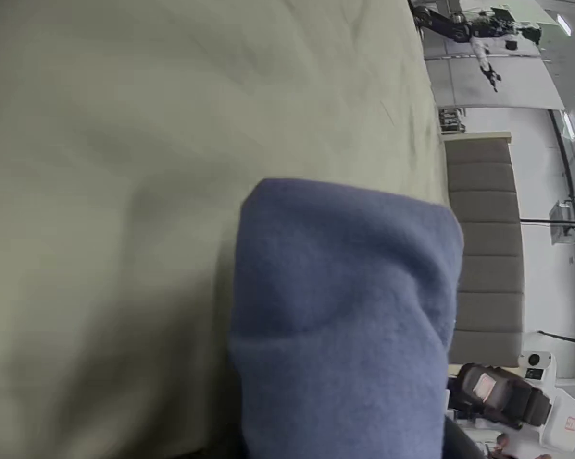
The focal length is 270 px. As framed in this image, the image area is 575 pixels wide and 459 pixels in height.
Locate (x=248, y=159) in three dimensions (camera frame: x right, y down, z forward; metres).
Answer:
(-0.013, -0.023, 0.088)

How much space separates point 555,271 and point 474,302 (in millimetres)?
6662

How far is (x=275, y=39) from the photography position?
0.09 m

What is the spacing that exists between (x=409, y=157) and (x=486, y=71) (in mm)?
2643

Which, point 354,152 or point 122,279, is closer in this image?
point 122,279

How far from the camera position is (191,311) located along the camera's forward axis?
68 millimetres

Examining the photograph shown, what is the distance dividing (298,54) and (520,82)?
11.418ft

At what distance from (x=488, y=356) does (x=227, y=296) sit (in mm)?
1189

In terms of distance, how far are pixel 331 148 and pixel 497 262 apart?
115.8 cm

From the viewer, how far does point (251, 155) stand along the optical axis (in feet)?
0.29

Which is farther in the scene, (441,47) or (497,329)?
(441,47)

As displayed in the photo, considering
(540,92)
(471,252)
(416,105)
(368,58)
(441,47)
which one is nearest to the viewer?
(368,58)

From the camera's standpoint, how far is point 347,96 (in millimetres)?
157

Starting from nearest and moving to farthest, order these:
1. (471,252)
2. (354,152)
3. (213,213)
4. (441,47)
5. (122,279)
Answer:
(122,279)
(213,213)
(354,152)
(471,252)
(441,47)

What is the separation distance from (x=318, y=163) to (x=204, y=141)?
66 millimetres

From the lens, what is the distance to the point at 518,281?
2.710 feet

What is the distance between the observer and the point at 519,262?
0.85 metres

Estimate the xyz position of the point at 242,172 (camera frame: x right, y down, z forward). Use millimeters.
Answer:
(-15, -18, 85)

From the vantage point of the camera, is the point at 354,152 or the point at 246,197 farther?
the point at 354,152

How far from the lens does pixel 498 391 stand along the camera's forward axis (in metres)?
0.16

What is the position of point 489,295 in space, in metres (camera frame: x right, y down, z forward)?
(0.824, 0.257, 0.882)

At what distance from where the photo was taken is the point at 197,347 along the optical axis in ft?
0.23

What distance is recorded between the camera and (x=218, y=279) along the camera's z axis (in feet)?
0.25
